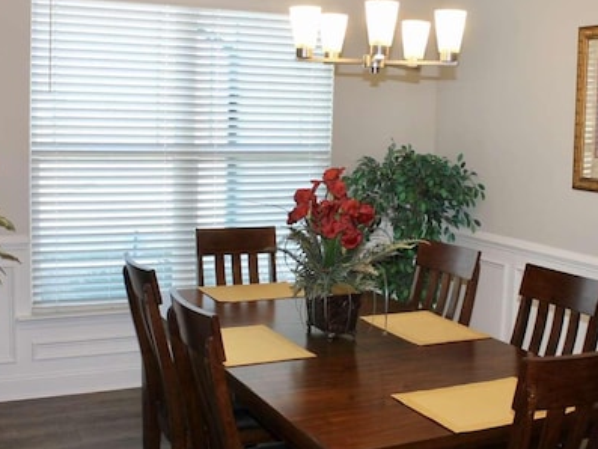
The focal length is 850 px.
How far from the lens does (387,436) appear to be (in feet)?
7.05

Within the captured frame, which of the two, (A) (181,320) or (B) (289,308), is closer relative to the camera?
(A) (181,320)

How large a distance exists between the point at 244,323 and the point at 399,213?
1936 mm

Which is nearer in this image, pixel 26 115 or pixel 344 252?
pixel 344 252

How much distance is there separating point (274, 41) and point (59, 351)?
7.00 feet

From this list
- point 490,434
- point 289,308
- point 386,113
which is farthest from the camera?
point 386,113

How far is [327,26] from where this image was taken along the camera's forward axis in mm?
3031

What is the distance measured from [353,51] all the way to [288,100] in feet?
1.75

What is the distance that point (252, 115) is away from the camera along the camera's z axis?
501cm

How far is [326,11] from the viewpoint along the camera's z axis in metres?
5.01

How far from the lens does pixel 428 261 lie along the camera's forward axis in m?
3.73

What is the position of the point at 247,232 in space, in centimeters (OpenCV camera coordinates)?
(-24, 4, 407)

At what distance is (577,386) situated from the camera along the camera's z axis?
6.45ft

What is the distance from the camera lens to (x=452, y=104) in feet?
17.5

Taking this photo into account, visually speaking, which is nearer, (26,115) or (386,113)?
(26,115)

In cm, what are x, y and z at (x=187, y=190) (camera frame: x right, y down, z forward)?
(-64, -19, 489)

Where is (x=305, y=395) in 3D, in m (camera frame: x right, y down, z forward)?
(0.02, 0.48, 2.43)

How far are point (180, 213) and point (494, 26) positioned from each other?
2.11m

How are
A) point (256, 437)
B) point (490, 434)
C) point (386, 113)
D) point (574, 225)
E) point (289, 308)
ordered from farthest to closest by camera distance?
point (386, 113)
point (574, 225)
point (289, 308)
point (256, 437)
point (490, 434)

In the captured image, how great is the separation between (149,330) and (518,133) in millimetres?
2607

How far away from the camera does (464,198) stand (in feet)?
16.2

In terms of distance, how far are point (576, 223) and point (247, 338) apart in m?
2.12

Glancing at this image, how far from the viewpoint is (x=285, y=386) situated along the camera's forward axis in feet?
8.23
